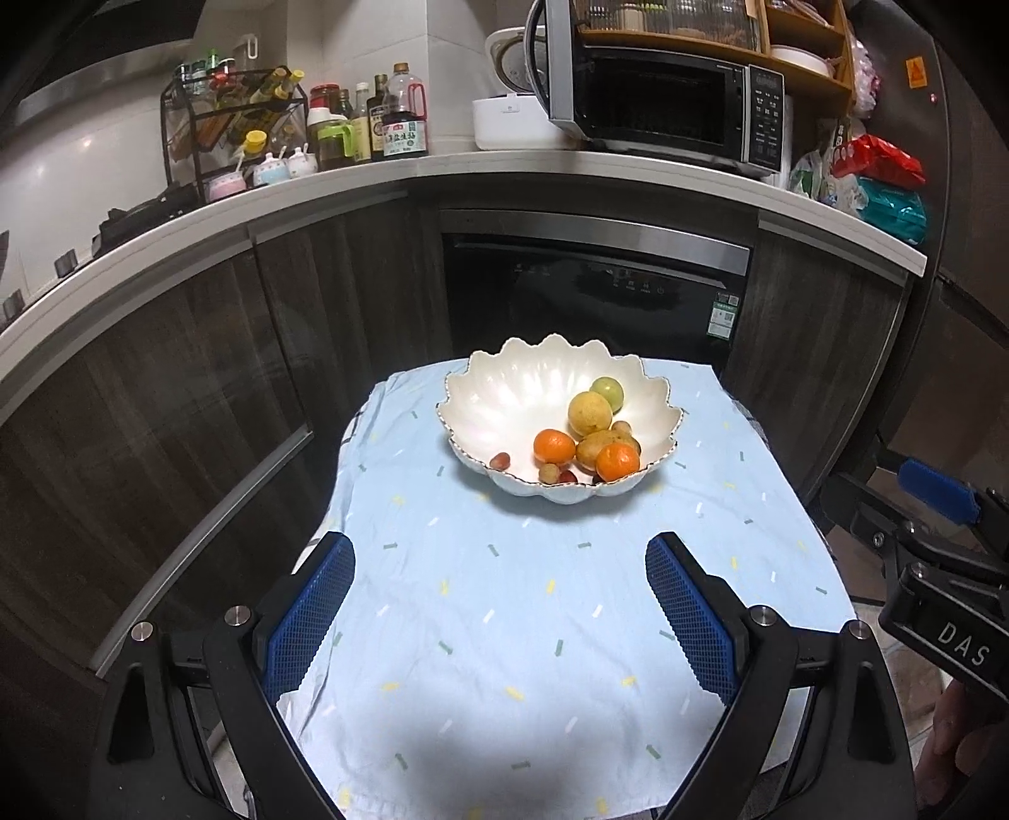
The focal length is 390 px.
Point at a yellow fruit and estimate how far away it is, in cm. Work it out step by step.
Pixel: (590, 414)
Opposite edges: (567, 420), (609, 405)
Apparent size = sqrt((609 - 567)**2 + (420 - 405)**2) = 45 px
True size ~ 5.3 cm
Depth = focal length * true size / apparent size = 390 * 5.3 / 45 = 45.9 cm
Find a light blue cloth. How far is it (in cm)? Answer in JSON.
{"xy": [505, 619], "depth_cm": 30.4}
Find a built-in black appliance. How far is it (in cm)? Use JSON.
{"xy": [593, 297], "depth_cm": 67.1}
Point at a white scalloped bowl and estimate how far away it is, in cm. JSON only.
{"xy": [505, 404], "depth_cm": 51.6}
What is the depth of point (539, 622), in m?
0.30
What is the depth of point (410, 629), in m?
0.29
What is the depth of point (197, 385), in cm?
38.9
